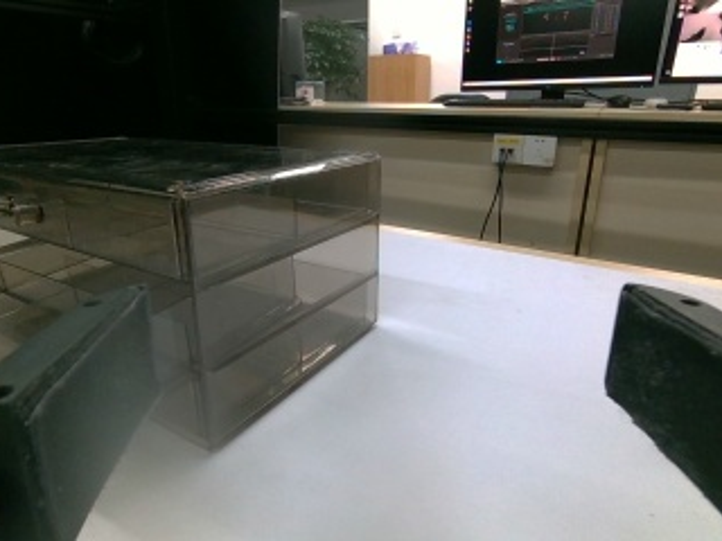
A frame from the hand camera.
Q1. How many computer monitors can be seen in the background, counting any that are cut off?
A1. Two

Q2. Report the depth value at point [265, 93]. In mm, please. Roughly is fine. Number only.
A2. 1334

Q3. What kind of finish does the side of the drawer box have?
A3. Glossy, smoky and see-through

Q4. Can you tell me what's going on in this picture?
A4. A smoky see-through drawer unit sits on a white table between two dark gripper fingers, with office desks and monitors in the background.

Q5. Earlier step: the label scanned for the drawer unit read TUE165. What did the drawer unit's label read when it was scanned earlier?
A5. The label read TUE165.

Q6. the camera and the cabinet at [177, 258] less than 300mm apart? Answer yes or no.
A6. yes

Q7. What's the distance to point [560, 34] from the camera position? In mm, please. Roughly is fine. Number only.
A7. 1300

